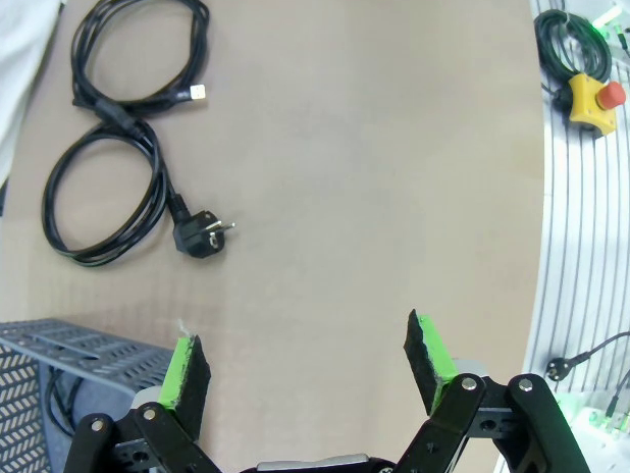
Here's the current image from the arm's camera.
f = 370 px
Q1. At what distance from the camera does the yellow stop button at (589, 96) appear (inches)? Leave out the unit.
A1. 16.2

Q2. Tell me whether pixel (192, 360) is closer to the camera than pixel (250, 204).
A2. yes

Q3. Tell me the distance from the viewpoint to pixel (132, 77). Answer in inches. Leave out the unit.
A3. 13.2

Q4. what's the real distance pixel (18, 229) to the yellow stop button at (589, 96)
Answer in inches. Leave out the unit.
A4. 30.7

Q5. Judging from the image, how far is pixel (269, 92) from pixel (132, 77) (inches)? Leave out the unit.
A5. 6.1

